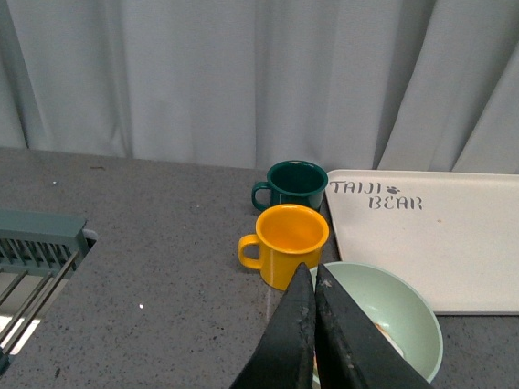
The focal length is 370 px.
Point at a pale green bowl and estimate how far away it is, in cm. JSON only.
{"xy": [407, 313], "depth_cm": 33.5}
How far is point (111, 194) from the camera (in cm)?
53.0
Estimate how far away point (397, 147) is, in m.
0.56
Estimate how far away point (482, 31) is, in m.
0.46
